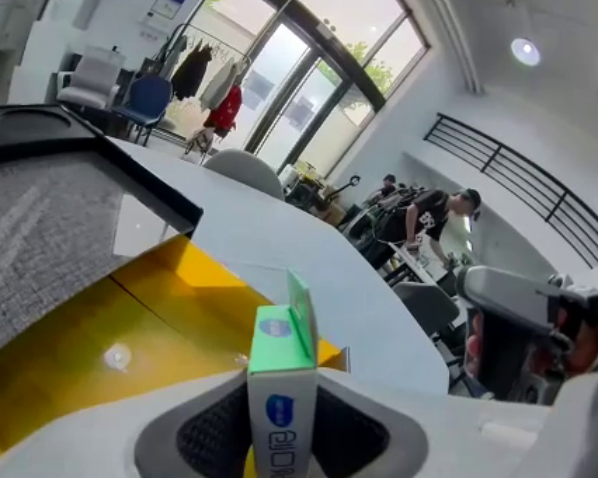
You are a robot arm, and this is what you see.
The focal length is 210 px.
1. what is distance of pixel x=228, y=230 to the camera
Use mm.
336 mm
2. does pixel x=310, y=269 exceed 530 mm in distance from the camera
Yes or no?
no
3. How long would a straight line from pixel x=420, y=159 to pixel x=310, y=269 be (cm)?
504.4 cm
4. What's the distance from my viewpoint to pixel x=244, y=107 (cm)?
302.8 cm
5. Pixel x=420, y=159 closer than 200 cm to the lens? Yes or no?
no
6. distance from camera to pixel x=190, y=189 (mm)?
359 mm
